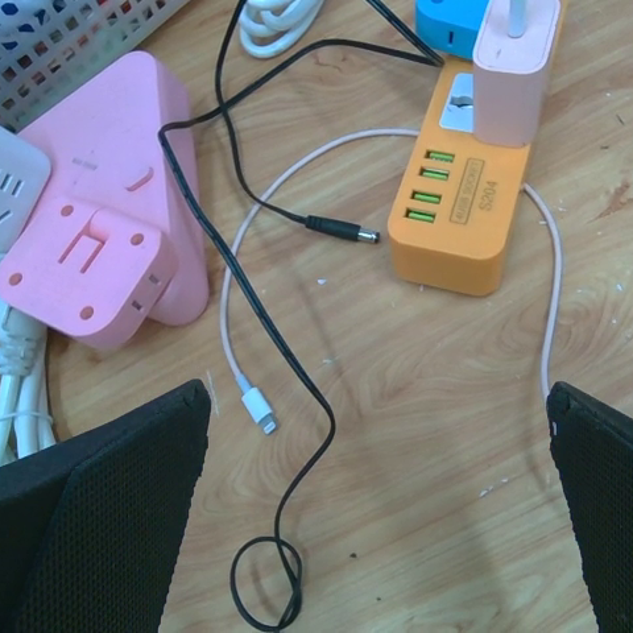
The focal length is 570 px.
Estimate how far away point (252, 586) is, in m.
0.22
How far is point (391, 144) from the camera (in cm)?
29.5
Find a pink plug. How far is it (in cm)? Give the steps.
Position in the image: (513, 52)
Endpoints: (474, 61), (547, 77)
Apparent size = sqrt((547 - 474)^2 + (77 - 61)^2) = 75 px
Physical size ≈ 2.8 cm
Depth = focal length * physical size / apparent size = 570 * 2.8 / 75 = 21.3 cm
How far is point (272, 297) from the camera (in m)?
0.27
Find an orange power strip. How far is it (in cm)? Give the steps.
Position in the image: (451, 216)
Endpoints: (409, 164), (520, 190)
Apparent size = sqrt((520 - 409)^2 + (190 - 164)^2) = 114 px
Physical size ≈ 4.8 cm
Depth = focal length * physical size / apparent size = 570 * 4.8 / 114 = 24.0 cm
